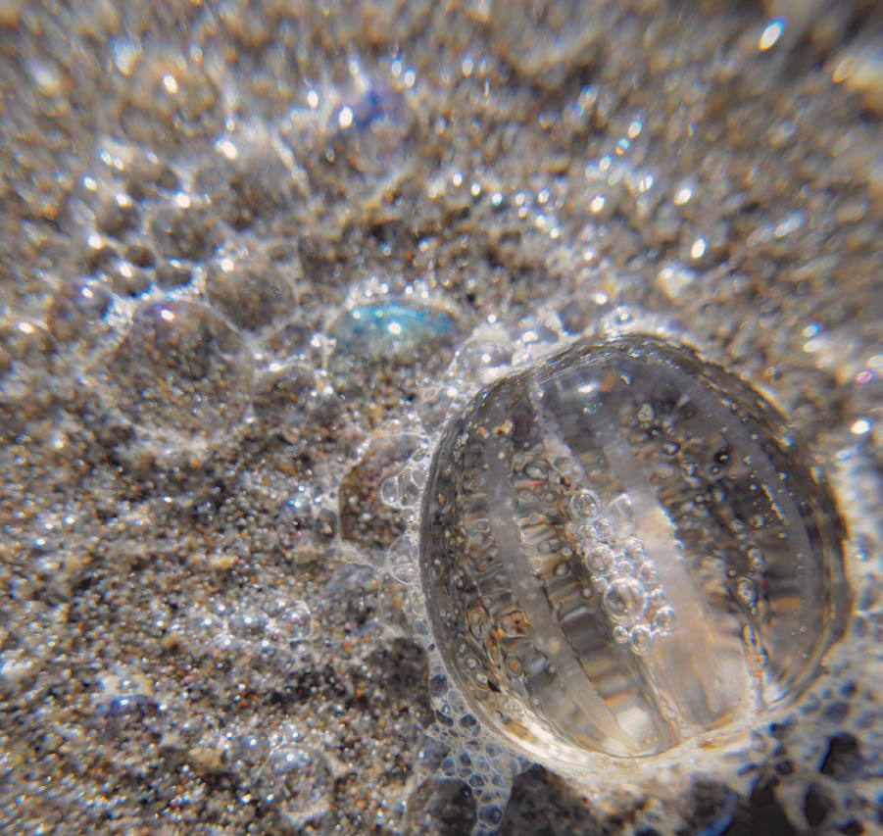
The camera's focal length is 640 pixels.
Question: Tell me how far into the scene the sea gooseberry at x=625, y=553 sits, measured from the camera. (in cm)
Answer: roughly 2.2 centimeters

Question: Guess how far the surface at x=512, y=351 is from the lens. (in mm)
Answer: roughly 27 millimeters

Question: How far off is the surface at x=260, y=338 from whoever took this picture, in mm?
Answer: roughly 27 millimeters

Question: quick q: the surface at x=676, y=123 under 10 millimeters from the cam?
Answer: nope

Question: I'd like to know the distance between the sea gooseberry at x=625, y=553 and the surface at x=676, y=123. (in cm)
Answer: roughly 1.6 centimeters

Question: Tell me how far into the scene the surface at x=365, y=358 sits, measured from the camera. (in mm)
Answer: roughly 27 millimeters

